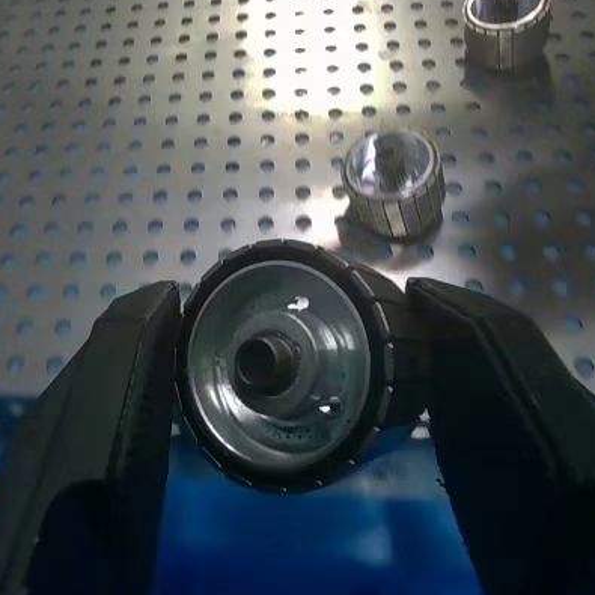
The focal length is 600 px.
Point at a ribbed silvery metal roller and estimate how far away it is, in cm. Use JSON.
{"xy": [508, 11], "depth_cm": 27.0}
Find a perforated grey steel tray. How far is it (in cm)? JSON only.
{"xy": [140, 103], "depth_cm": 29.2}
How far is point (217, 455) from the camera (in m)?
0.093
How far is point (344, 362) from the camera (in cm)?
9.1
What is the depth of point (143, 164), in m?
0.266
